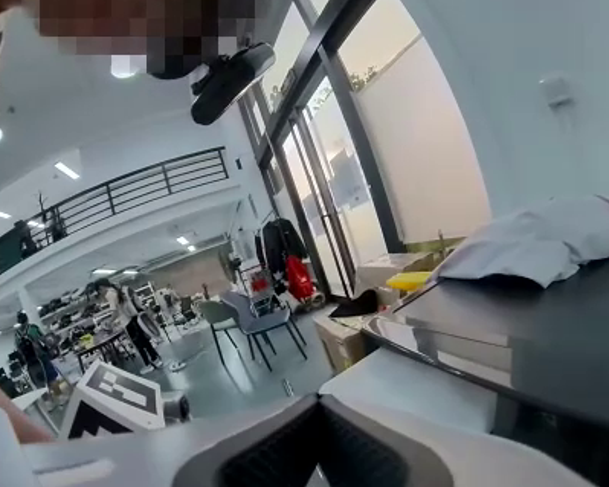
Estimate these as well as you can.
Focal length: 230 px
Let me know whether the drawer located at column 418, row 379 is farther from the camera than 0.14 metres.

yep

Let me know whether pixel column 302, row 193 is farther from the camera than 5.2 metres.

nope

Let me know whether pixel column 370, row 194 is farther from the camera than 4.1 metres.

nope

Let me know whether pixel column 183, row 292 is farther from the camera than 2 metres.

yep

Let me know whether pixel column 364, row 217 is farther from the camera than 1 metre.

yep

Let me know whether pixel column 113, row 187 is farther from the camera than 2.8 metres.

yep

